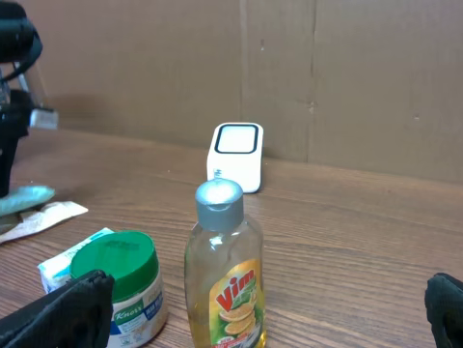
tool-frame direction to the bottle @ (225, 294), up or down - down
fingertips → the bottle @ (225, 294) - 13.2 cm
